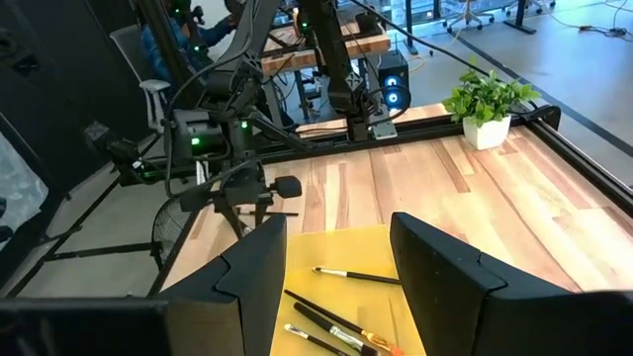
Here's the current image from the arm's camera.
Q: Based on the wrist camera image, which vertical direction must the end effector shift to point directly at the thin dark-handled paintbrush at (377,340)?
down
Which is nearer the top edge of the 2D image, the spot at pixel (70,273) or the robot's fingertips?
the robot's fingertips
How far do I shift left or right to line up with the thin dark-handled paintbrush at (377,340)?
right by 64 millimeters
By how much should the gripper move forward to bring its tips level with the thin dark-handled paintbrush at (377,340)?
about 195 millimeters
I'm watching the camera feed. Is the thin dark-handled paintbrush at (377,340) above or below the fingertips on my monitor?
below
